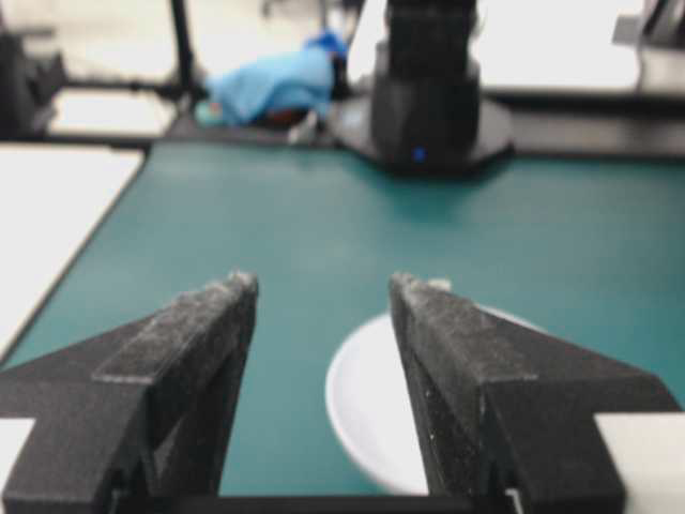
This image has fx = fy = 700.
Q: I want to know how far pixel column 320, row 399 is from the camera. In mm, please. Number only.
A: 492
Q: How much more depth does pixel column 645, row 50 have than pixel column 132, row 463 in mm? Number only.
A: 994
Q: what is distance of pixel column 264, row 281 to the camera
In mm, please. Number only.
A: 605
Q: Could you estimate how far pixel column 584, row 225 is from the camera in mm? Number only.
A: 672
Q: closer to camera: pixel column 267, row 39 or pixel column 381, row 376?
A: pixel column 381, row 376
Q: How far is pixel column 645, row 50 located from pixel column 267, row 39 in mm? Number only.
A: 2502
